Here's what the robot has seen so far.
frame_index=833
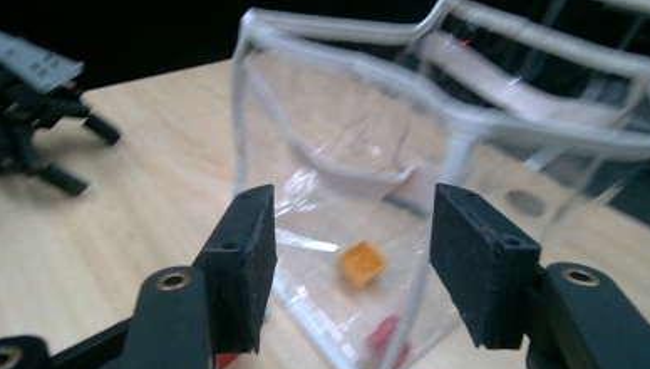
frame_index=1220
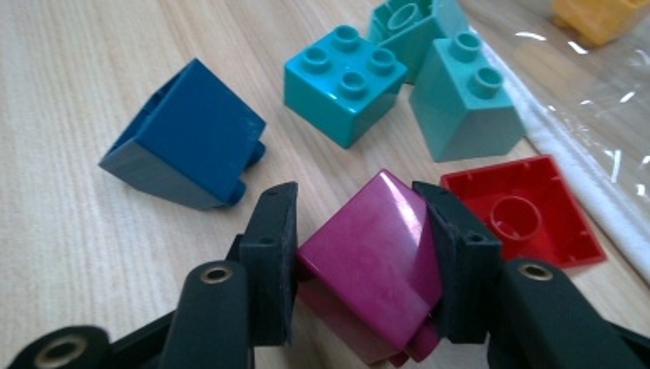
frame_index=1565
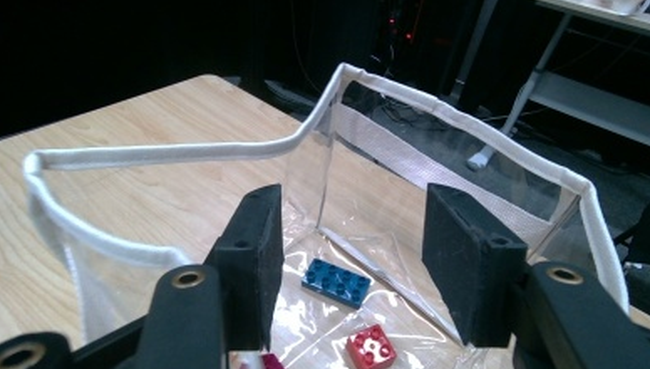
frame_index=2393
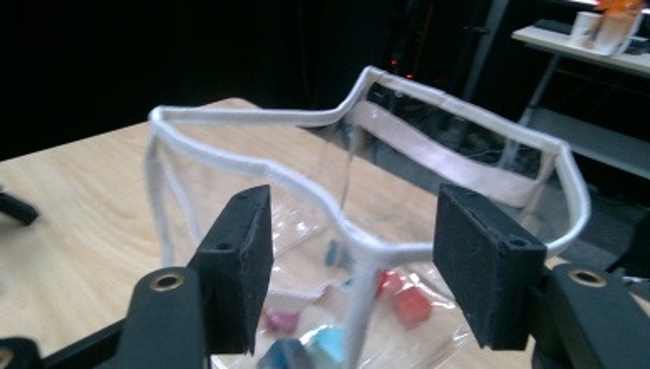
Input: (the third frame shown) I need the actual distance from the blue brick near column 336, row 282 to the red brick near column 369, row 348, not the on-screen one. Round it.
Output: 7 centimetres
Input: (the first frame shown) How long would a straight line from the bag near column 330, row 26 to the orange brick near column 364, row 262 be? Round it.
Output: 20 centimetres
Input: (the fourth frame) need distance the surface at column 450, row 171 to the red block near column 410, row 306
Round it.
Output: 14 centimetres
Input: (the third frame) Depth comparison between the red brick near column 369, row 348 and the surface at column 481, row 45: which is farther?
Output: the surface at column 481, row 45
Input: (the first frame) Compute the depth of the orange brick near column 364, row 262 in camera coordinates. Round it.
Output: 33 centimetres
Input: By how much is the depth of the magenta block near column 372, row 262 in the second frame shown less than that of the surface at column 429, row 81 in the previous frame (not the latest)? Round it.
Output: 192 centimetres
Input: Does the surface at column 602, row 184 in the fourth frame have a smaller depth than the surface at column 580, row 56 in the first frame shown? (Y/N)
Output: N
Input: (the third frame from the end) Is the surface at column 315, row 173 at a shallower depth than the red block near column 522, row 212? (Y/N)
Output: N
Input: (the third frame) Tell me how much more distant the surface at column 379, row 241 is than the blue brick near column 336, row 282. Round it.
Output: 6 centimetres
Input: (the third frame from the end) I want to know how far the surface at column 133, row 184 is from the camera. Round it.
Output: 11 centimetres
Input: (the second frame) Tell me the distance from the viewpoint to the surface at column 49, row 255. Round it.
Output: 10 centimetres
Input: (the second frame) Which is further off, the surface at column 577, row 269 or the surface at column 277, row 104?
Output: the surface at column 277, row 104
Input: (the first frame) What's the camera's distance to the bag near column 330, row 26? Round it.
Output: 26 centimetres
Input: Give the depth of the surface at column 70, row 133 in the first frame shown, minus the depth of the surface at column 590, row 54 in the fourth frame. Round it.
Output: -76 centimetres
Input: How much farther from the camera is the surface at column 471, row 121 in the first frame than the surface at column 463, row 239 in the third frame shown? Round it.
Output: 7 centimetres
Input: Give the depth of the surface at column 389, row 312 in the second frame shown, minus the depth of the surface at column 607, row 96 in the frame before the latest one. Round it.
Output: -148 centimetres
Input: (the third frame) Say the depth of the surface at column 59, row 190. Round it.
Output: 42 centimetres
